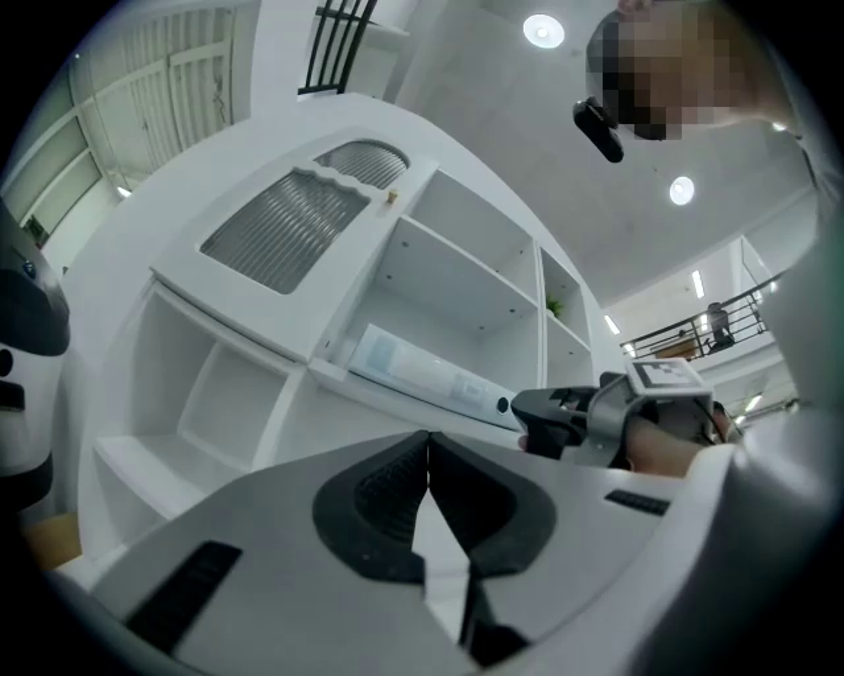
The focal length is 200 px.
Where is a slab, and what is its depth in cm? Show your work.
Pixel: (423, 370)
Opposite edges: (429, 403), (446, 361)
Span in pixels = √((446 - 429)² + (403 - 361)²) = 45 px
Real span ≈ 6.1 cm
Depth = focal length × real span / span in pixels = 200 × 6.1 / 45 = 27.1 cm
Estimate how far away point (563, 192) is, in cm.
280.1
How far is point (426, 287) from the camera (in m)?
0.507
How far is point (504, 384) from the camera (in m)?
0.449
